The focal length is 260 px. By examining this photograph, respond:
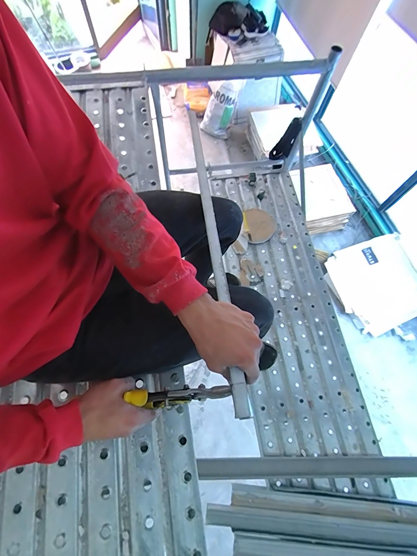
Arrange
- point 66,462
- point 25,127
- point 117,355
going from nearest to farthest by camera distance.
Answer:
1. point 25,127
2. point 117,355
3. point 66,462

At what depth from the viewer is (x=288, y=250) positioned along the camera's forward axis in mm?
1117

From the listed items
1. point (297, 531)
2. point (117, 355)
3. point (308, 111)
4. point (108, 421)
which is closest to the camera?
point (108, 421)

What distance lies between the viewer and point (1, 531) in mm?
414

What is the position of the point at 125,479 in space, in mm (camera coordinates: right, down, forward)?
(-140, 341, 446)

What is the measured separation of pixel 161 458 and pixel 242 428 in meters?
1.95

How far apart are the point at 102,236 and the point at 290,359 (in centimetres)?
82.3

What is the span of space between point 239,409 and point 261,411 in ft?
2.12

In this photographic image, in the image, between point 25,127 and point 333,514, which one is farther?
point 333,514

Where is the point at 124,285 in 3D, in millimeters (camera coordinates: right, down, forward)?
(-138, 13, 432)

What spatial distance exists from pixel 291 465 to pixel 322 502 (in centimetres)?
12.0

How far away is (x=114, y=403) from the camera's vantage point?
364 millimetres

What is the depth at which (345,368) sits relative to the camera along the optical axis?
37.48 inches

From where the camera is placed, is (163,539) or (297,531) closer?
(163,539)

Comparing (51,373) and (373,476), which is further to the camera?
(373,476)

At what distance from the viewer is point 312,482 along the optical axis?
2.670 ft

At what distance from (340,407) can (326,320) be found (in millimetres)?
301

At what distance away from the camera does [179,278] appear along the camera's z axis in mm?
334

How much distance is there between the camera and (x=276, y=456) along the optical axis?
845 mm

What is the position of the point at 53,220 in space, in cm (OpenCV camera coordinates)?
(-20.9, -7.7, 35.4)

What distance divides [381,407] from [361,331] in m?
0.64

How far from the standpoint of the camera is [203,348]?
1.115ft

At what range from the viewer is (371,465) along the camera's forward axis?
832 millimetres
